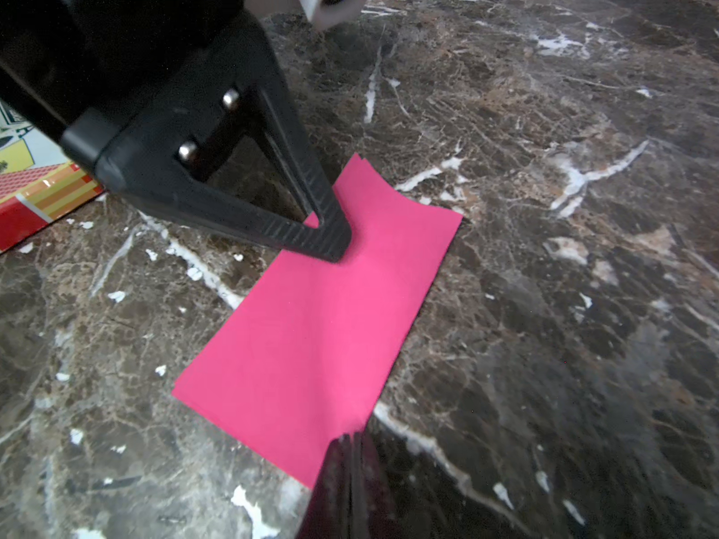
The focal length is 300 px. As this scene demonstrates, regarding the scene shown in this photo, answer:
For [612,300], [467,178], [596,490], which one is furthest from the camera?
[467,178]

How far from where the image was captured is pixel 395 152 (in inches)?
6.70

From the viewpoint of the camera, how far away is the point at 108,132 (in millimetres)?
79

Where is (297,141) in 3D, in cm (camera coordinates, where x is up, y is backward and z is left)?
(4.3, -10.9, 2.3)

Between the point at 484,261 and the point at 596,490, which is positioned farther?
the point at 484,261

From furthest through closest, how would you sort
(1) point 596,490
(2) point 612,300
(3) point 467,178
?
(3) point 467,178
(2) point 612,300
(1) point 596,490

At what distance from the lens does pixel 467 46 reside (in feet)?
0.718

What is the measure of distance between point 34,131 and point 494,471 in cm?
27.7

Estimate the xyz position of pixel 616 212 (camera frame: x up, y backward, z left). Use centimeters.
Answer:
(2.4, -14.2, -11.6)

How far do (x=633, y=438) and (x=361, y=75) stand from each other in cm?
22.4

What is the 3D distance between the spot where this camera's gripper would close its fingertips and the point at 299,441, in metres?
0.019

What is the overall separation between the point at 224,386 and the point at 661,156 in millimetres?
225

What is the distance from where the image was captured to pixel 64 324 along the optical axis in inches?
5.05

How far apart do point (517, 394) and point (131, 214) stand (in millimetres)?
198

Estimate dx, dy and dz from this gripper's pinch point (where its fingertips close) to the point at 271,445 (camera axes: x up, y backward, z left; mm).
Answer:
(-3, -7, 27)

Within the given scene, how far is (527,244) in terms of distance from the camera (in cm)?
13.6

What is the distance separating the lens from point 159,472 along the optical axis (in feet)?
0.324

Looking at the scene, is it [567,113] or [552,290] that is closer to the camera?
[552,290]

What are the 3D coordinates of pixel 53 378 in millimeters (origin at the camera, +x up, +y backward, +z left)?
(-42, -117, 125)

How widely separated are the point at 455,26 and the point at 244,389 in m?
0.271

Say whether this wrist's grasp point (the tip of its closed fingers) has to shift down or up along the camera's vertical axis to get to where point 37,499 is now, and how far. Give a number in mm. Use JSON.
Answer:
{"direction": "down", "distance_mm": 20}

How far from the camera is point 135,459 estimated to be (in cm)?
10.1

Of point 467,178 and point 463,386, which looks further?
point 467,178

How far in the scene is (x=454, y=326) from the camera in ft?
0.391

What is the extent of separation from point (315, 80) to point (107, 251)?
0.531ft

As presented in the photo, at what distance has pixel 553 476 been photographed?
3.72 inches

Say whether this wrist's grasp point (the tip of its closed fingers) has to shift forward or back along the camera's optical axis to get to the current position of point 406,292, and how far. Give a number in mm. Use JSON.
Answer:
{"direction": "forward", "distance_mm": 32}
